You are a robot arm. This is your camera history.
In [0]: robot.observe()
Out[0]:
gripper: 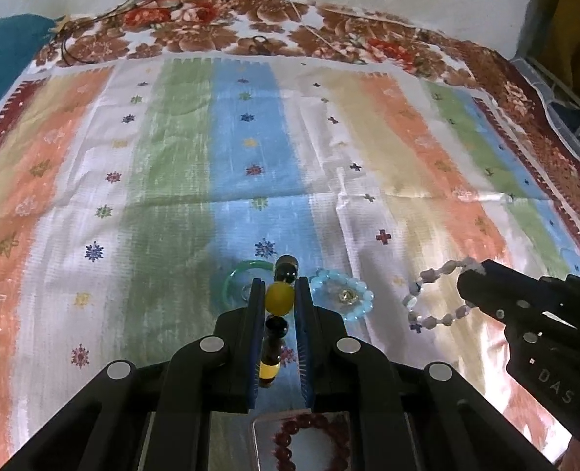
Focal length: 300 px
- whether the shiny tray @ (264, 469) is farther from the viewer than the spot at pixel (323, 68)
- no
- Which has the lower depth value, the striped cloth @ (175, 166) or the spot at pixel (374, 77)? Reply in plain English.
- In the depth comparison of the striped cloth @ (175, 166) and the spot at pixel (374, 77), the closer one is the striped cloth @ (175, 166).
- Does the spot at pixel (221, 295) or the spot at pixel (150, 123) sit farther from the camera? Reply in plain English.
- Comparing the spot at pixel (150, 123) and the spot at pixel (221, 295), the more distant object is the spot at pixel (150, 123).
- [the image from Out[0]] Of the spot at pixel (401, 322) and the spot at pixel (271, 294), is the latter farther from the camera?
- no
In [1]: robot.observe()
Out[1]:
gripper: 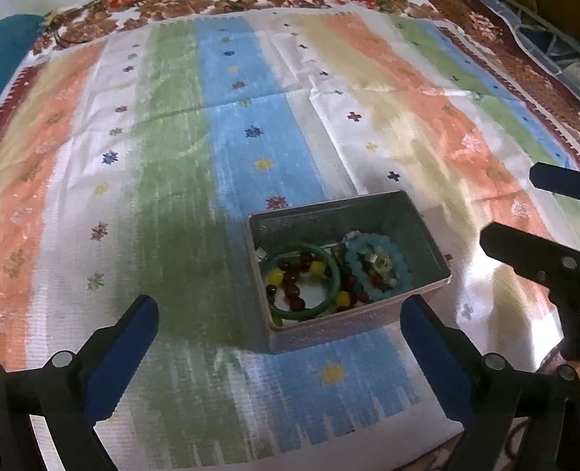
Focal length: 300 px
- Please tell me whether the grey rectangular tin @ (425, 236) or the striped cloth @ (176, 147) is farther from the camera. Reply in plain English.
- Of the grey rectangular tin @ (425, 236) and the striped cloth @ (176, 147), the one with the larger depth is the striped cloth.
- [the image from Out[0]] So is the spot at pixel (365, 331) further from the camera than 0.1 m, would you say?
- yes
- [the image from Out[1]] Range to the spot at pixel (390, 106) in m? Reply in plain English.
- Seen from the camera, the spot at pixel (390, 106) lies at a depth of 0.403 m.
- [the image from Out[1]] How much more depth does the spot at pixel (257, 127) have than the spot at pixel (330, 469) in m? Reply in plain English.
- The spot at pixel (257, 127) sits deeper in the scene than the spot at pixel (330, 469), by 0.193 m.
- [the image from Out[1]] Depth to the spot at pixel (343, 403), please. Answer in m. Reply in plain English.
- The range from the camera to the spot at pixel (343, 403) is 0.201 m.
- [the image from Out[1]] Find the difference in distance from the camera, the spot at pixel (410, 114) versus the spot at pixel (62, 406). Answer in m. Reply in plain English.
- Relative to the camera, the spot at pixel (410, 114) is deeper than the spot at pixel (62, 406) by 0.351 m.
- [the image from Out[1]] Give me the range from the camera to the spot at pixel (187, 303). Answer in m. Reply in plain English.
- The spot at pixel (187, 303) is at a depth of 0.236 m.
